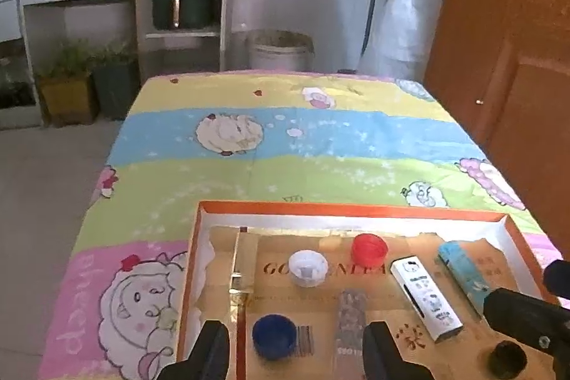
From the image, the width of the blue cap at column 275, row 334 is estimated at 2.9 centimetres.
